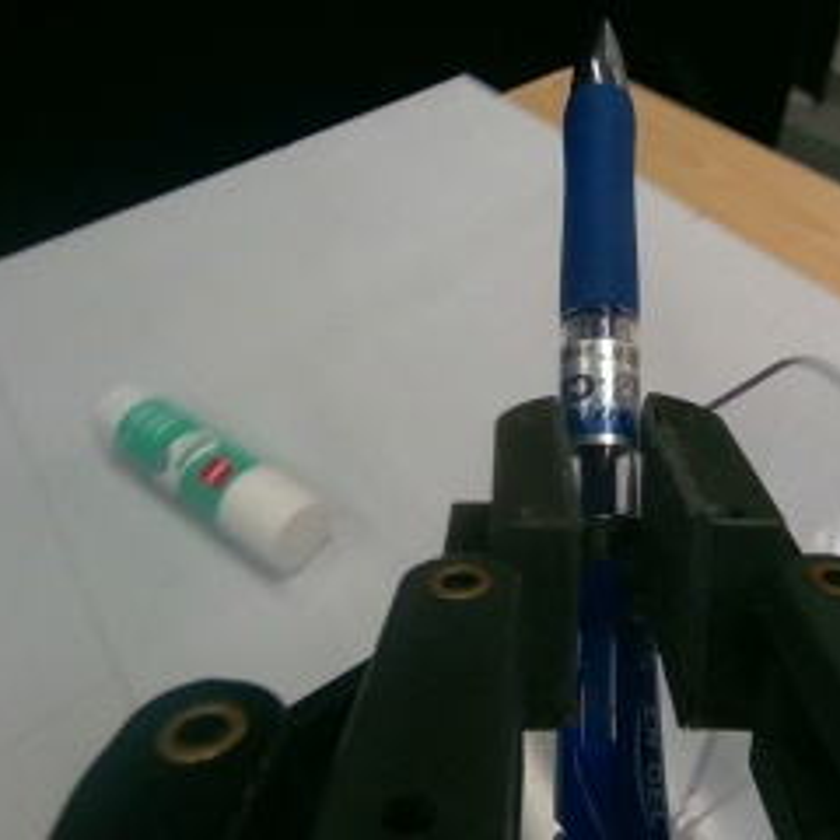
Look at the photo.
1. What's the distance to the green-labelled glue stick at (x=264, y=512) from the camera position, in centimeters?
23.6 cm.
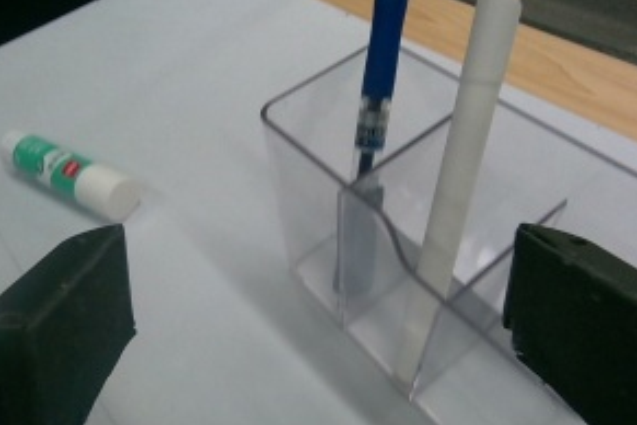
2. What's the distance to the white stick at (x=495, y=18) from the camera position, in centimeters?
13.3 cm.
